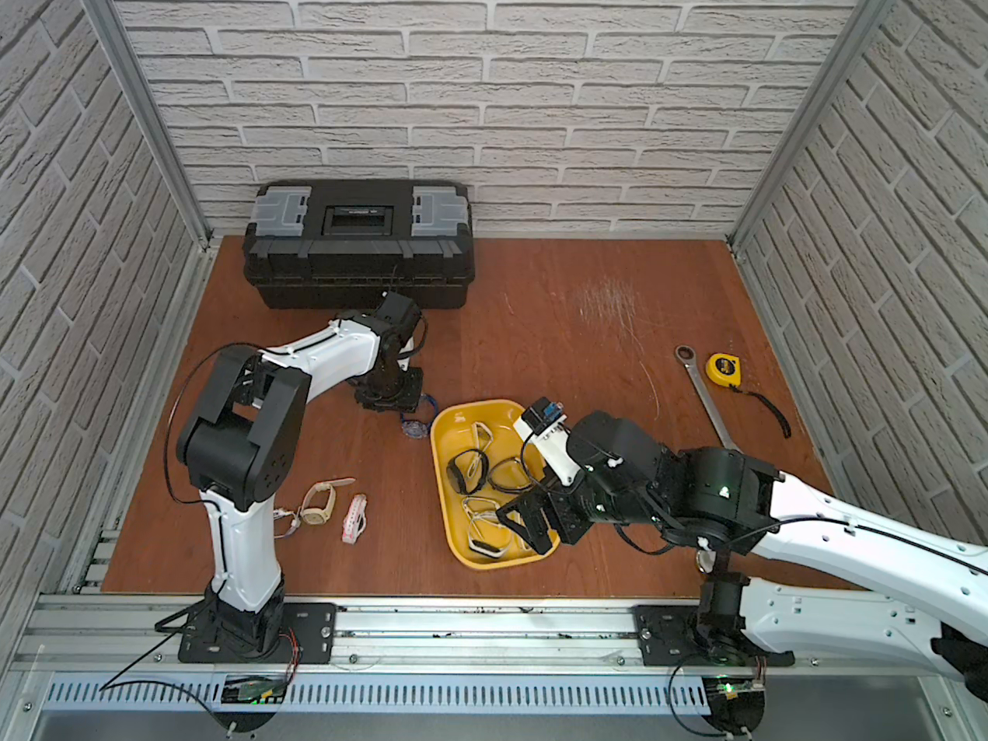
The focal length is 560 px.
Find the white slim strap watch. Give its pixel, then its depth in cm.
(483, 437), 91.1 cm
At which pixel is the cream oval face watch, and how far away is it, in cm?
(476, 546), 81.4 cm
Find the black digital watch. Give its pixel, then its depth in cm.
(466, 470), 88.6 cm
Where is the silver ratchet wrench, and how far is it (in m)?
(686, 354), 1.041 m
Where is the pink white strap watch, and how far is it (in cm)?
(354, 524), 81.6 cm
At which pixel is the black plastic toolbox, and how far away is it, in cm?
(308, 244), 97.7 cm
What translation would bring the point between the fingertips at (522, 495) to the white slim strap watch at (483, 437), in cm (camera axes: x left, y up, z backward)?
3.4, 2.0, -20.5
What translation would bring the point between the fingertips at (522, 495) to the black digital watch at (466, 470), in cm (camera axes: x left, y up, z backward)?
6.3, -2.5, -18.1
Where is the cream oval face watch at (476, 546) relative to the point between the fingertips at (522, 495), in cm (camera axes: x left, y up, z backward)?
5.1, -11.3, -10.9
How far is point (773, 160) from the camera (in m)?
1.109
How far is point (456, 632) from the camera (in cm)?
77.1
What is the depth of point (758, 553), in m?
0.489
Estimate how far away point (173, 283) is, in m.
1.169
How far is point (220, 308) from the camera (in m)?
1.110
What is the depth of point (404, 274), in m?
1.001
